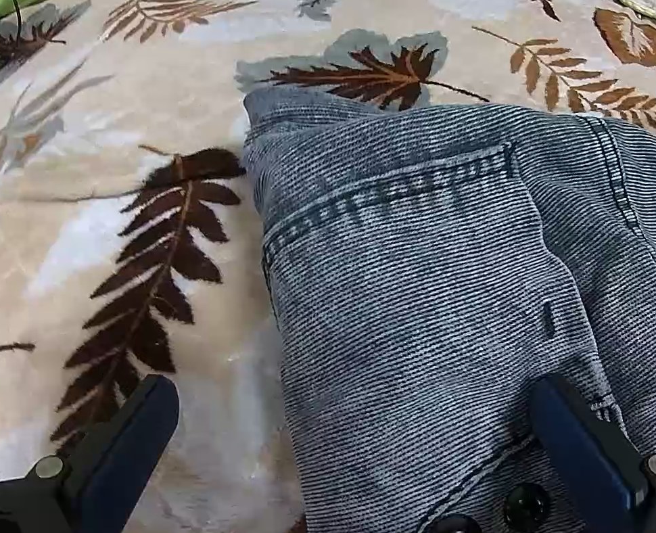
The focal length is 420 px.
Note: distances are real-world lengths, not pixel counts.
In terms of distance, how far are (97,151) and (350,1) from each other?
0.25 m

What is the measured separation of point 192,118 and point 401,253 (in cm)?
17.3

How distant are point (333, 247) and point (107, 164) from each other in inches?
6.37

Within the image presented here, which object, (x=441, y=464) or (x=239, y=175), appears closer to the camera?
(x=441, y=464)

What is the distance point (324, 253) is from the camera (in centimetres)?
11.5

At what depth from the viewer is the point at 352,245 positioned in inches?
4.49

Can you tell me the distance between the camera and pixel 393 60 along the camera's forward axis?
0.837 ft

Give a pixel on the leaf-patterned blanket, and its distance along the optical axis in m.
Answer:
(15, 214), 0.172 m

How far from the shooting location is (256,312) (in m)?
0.16

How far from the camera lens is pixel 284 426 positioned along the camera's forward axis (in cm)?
13.6

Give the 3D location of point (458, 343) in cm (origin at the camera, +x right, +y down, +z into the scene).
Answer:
(3.3, 2.0, 10.1)

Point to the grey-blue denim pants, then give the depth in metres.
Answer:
(454, 281), 0.107 metres

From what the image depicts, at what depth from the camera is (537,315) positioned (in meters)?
0.10

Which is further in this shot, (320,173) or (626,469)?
(320,173)

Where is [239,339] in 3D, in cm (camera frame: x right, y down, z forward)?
(-3.4, 2.8, 15.4)

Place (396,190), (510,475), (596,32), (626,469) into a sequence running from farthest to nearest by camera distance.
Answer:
(596,32) → (396,190) → (510,475) → (626,469)

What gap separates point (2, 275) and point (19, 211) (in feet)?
0.11

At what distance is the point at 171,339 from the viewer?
0.15m

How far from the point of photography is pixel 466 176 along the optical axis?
118 mm
